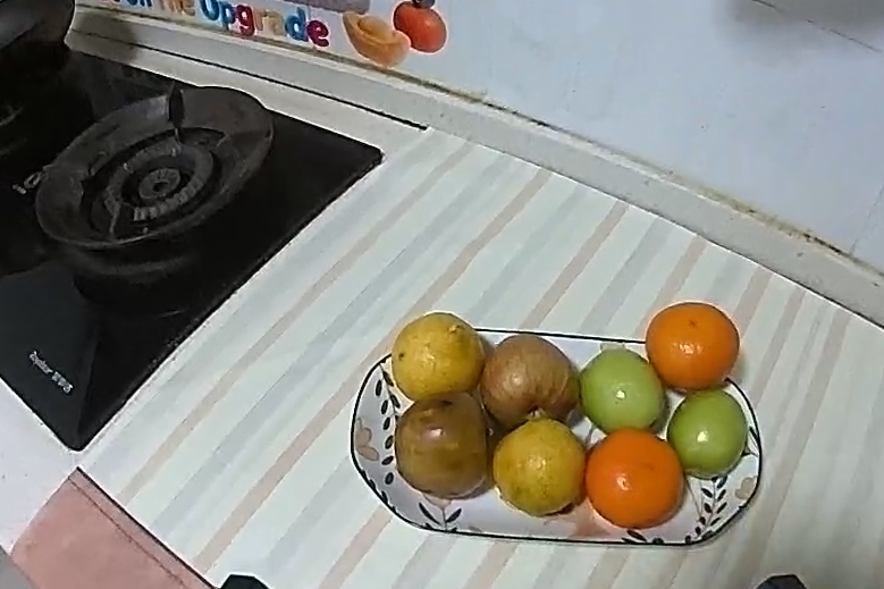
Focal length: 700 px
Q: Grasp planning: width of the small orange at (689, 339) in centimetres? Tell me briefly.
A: 6.5 cm wide.
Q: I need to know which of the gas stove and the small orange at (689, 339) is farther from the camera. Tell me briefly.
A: the gas stove
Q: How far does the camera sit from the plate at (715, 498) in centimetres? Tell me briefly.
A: Estimated at 45.3 cm.
